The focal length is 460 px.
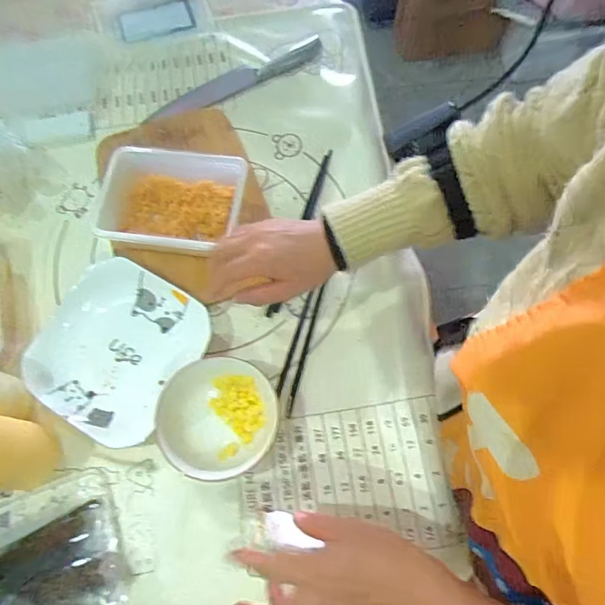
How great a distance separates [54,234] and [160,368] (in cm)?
24.3

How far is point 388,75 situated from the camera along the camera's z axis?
1655 millimetres

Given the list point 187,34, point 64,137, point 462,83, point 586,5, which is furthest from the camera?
point 462,83

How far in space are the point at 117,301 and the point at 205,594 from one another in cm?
32.2

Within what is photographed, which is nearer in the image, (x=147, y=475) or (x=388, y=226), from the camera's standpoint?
(x=388, y=226)

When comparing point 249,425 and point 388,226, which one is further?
point 249,425

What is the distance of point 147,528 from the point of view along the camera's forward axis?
1.559 ft

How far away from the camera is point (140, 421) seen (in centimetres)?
49.7

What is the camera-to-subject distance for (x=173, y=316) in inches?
20.83

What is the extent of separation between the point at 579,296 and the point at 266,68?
24.15 inches

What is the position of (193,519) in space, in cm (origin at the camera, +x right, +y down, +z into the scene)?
(-11.3, 22.4, 48.0)

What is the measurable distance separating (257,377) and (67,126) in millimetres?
455

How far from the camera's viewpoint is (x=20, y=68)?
66.5cm

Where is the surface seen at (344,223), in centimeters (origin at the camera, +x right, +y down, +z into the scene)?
(3.7, -7.0, 41.2)

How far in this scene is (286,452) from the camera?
19.53 inches

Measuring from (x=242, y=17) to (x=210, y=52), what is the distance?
8.0 cm

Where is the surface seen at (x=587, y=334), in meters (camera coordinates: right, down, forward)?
(0.126, 0.014, 0.207)

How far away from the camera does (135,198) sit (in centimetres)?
57.3

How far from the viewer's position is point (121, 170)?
562 millimetres

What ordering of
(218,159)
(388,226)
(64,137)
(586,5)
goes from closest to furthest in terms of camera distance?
(388,226)
(218,159)
(64,137)
(586,5)

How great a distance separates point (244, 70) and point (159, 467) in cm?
55.4

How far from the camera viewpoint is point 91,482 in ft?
1.597
